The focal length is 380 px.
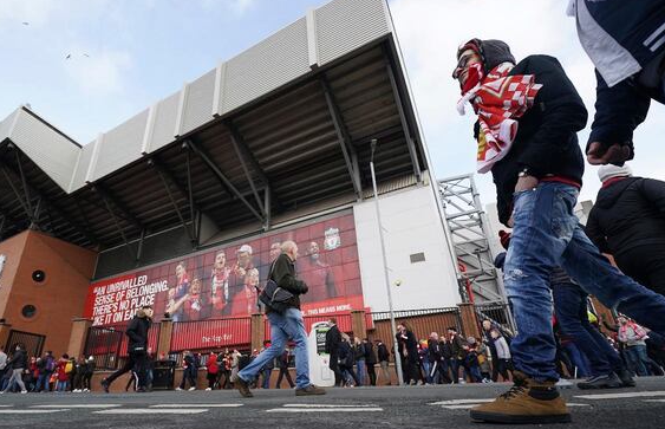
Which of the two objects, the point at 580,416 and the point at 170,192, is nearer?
the point at 580,416

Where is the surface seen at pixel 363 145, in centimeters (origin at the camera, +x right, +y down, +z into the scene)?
(128, -302, 1766)

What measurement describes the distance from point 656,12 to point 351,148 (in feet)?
53.4

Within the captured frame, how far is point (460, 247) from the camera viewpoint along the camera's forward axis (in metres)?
22.9

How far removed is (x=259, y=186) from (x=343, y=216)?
4.96m

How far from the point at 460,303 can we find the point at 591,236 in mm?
10880

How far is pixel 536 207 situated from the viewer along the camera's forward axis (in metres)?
1.92

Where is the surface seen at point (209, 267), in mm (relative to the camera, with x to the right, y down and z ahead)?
(-6300, 2722, 18832)

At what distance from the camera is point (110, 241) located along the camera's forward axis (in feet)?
77.8

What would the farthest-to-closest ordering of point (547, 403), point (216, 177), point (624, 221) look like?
1. point (216, 177)
2. point (624, 221)
3. point (547, 403)

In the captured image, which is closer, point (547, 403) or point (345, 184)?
point (547, 403)

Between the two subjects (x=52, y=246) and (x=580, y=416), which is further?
(x=52, y=246)

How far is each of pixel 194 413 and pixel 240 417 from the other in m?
0.42

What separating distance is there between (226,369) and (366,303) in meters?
5.85

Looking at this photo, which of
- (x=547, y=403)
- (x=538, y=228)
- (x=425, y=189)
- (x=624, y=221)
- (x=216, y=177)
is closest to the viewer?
(x=547, y=403)

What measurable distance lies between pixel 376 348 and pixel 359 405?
10670 mm

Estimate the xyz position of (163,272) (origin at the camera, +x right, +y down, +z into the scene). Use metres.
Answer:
(-9.37, 3.21, 20.18)

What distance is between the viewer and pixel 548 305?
182 centimetres

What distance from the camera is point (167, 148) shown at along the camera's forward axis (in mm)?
17722

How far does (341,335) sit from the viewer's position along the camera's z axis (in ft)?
31.7

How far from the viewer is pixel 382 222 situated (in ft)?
53.9

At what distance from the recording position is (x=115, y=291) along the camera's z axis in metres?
21.2

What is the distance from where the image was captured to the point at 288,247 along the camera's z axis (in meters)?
4.23
